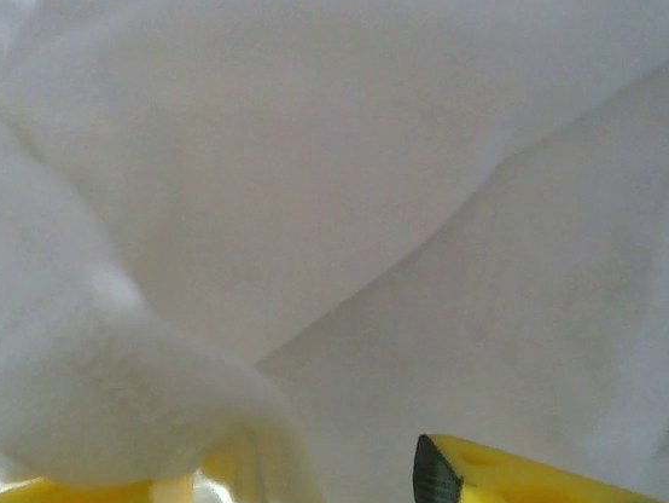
Q1. aligned with the fabric seen at 348,190 within 20 millimetres?
A1. No.

Q2. What is the depth value of the fabric seen at 348,190, in mm? Answer in a sentence.
A2. I'd estimate 111 millimetres.

